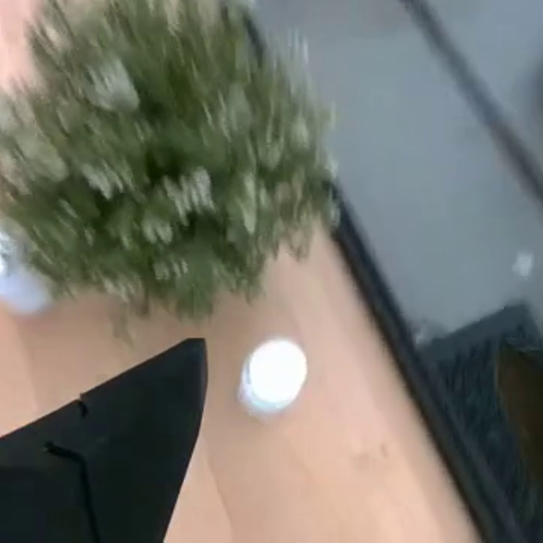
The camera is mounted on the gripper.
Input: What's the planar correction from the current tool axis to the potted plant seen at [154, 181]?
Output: left by 72 millimeters, up by 20 millimeters
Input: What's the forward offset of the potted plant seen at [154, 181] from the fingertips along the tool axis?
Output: roughly 109 millimeters
